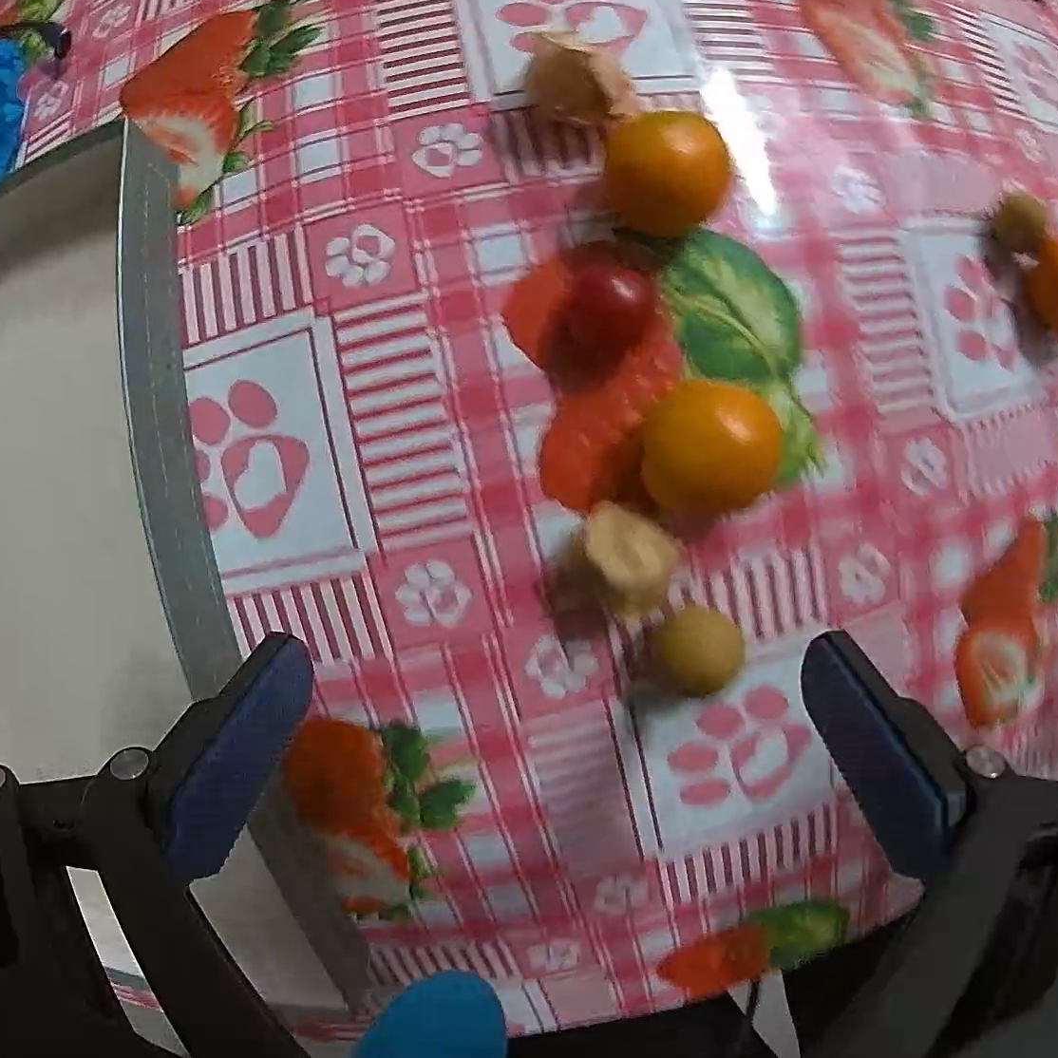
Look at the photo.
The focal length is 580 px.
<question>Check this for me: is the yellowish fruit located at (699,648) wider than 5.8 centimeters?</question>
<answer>no</answer>
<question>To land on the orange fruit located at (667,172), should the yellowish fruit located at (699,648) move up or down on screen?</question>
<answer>up</answer>
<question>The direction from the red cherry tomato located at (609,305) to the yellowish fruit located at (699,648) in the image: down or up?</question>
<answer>down</answer>
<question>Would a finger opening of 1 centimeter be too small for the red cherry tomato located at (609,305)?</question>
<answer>yes</answer>
